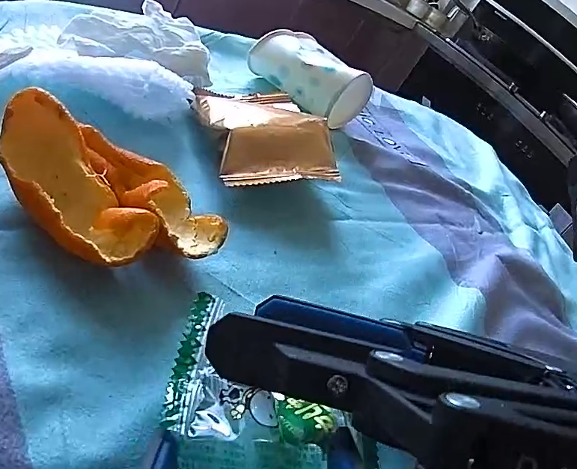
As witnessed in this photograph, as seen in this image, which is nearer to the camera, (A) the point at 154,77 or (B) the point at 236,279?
(B) the point at 236,279

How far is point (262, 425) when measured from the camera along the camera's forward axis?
128mm

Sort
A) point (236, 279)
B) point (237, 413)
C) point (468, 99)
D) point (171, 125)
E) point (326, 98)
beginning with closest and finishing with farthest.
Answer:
1. point (237, 413)
2. point (236, 279)
3. point (171, 125)
4. point (326, 98)
5. point (468, 99)

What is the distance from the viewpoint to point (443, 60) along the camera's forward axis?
148.6cm

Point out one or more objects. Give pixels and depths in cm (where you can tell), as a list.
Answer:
- gold snack packet (272, 139): 23.2 cm
- orange peel (100, 192): 15.3 cm
- tipped paper cup (310, 76): 33.2 cm
- white fluffy cloth (130, 79): 20.5 cm
- clear-and-green candy wrapper (250, 431)

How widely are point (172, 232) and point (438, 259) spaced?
0.186 m

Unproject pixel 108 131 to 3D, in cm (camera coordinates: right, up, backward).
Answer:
(-8.7, 5.4, -21.5)

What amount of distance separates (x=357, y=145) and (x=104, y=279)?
0.251 meters

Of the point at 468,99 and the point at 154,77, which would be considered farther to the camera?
the point at 468,99

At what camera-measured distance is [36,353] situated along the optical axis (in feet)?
0.380

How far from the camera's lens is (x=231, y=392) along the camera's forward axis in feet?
0.423

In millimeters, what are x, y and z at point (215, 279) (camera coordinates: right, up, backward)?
(-28, -17, -176)

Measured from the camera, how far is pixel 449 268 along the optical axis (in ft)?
0.953

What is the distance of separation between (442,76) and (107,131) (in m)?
1.527

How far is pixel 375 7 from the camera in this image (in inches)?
47.40

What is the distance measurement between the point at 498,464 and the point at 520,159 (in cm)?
165.4

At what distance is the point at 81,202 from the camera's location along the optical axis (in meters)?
0.148

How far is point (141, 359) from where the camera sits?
134 millimetres
